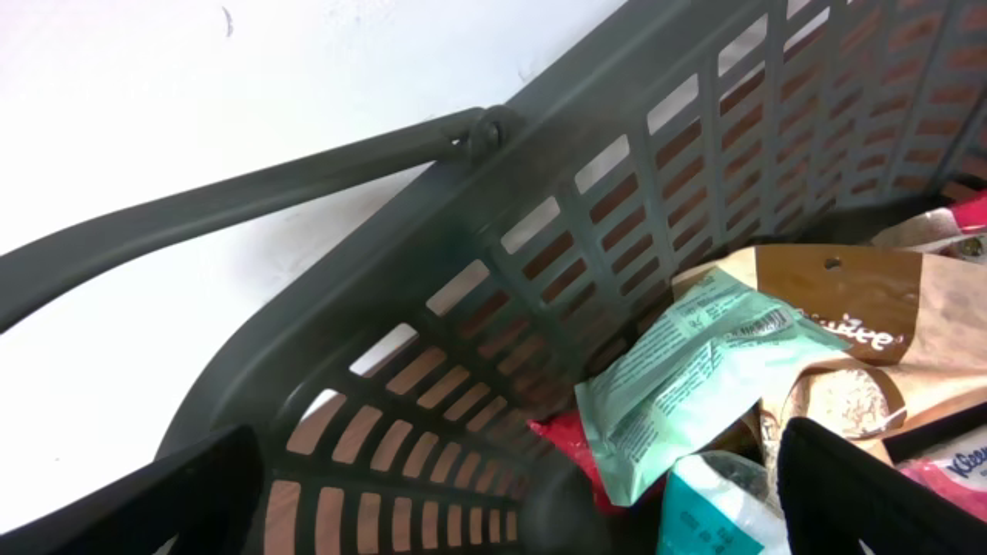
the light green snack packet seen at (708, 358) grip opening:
5.9cm
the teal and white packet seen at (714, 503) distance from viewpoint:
21.3cm
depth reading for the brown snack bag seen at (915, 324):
23.1cm
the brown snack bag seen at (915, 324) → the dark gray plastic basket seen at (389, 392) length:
24.1cm
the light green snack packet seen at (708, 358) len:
11.7cm
